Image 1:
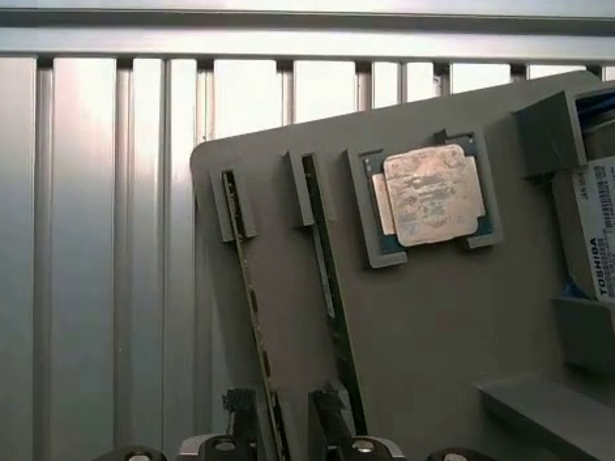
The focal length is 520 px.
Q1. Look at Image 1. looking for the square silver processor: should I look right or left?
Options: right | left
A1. right

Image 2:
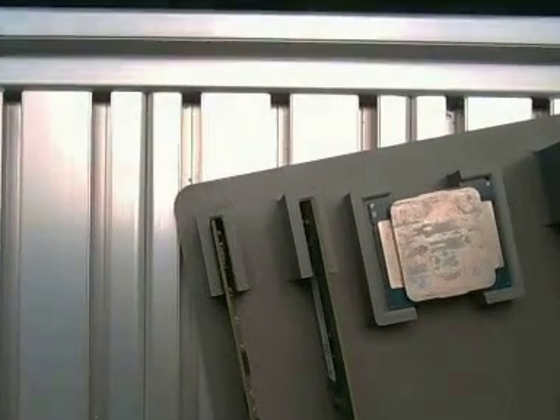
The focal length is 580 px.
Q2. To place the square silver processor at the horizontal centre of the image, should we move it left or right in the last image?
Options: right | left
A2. left

